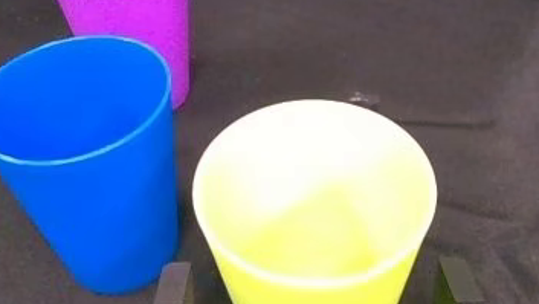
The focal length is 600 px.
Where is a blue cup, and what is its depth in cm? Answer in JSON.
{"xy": [72, 119], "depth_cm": 23.0}
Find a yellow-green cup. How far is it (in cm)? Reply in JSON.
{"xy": [316, 193], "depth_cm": 19.3}
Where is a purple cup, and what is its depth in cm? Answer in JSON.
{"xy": [125, 2], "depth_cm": 24.7}
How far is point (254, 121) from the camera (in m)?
0.18
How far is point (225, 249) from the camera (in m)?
0.14
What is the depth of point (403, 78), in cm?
31.9
